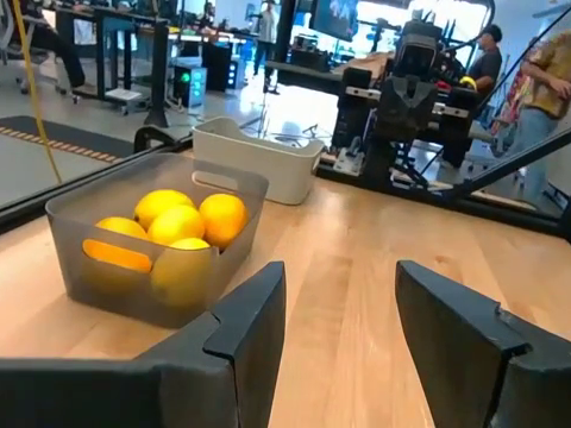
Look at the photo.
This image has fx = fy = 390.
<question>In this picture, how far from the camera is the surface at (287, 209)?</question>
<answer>around 57.6 cm</answer>
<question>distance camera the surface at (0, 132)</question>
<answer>around 307.8 cm</answer>
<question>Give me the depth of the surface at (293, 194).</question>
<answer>around 58.1 cm</answer>
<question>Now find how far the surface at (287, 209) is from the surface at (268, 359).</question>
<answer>around 49.2 cm</answer>
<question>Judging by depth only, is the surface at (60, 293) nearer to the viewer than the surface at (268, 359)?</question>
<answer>no</answer>
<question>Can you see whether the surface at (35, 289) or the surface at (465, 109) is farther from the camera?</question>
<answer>the surface at (465, 109)</answer>
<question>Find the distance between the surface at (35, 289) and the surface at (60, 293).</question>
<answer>around 2.1 cm</answer>
